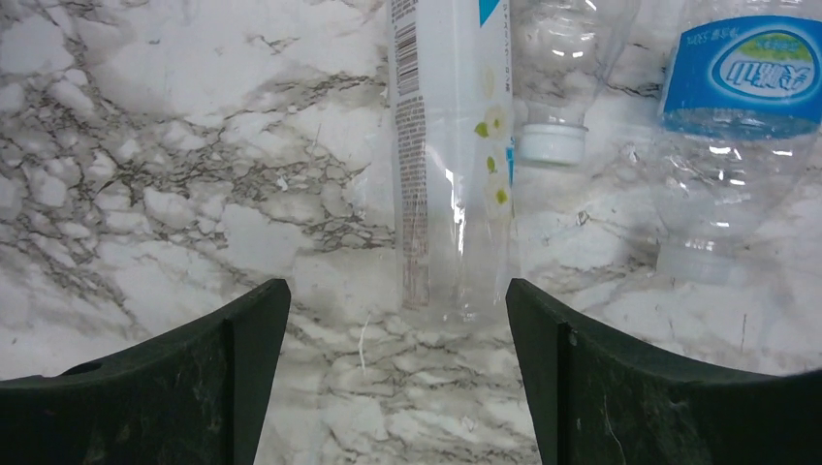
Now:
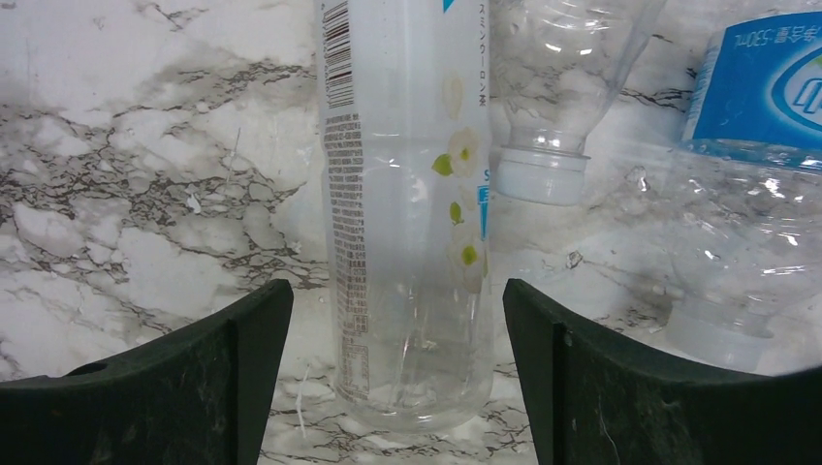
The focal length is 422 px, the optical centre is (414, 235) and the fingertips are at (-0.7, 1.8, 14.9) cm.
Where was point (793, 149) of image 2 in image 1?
[730, 111]
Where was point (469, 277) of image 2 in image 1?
[502, 213]
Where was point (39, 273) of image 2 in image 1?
[158, 243]
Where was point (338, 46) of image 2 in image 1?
[407, 53]
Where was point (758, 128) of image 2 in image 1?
[705, 98]
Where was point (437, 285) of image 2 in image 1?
[479, 217]
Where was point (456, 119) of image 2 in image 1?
[490, 98]
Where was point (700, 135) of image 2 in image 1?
[668, 108]
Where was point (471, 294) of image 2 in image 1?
[503, 226]
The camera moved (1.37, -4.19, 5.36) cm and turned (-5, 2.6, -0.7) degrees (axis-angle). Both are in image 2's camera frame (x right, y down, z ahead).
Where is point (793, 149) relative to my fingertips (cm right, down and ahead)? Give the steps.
In image 1: (730, 111)
Lens distortion: small
With the camera's turn undone = (730, 111) rotated by (5, -2.6, 0.7) degrees = (711, 78)
Parallax in x = 711 - 793 = -82 px
Pixels from centre = 711 - 414 = 297 px
Depth = (focal length * move right - pixels from centre * move ahead) / parallax = (422 * 1.37 - 297 * 5.36) / (-82) = (578.14 - 1591.92) / (-82) = -1013.78 / (-82) = 12.4 cm
Right of the camera: about 11.3 cm
Down from the camera: about -2.5 cm
From the fingertips = (right, down, depth) - fingertips = (11.3, -2.5, 12.4) - (-0.7, 1.8, 14.9) = (12.0, -4.3, -2.5) cm
Is that point where the fingertips would close? no
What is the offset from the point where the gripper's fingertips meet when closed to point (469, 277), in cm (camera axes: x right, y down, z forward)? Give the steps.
In image 1: (502, 213)
Lens distortion: small
With the camera's turn undone = (502, 213) rotated by (5, -2.6, 0.7) degrees = (483, 177)
Parallax in y = 177 - 277 = -100 px
Pixels from centre = 177 - 235 = -58 px
Depth = (focal length * move down - pixels from centre * move ahead) / parallax = (422 * (-4.19) - (-58) * 5.36) / (-100) = (-1768.18 - (-310.88)) / (-100) = -1457.3 / (-100) = 14.6 cm
Right of the camera = (x - centre x) * depth / focal length = (469 - 414) * 14.6 / 422 = 1.9 cm
Down from the camera = (y - centre y) * depth / focal length = (277 - 235) * 14.6 / 422 = 1.5 cm
From the fingertips = (right, down, depth) - fingertips = (1.9, 1.5, 14.6) - (-0.7, 1.8, 14.9) = (2.6, -0.3, -0.3) cm
Is that point where the fingertips would close? maybe
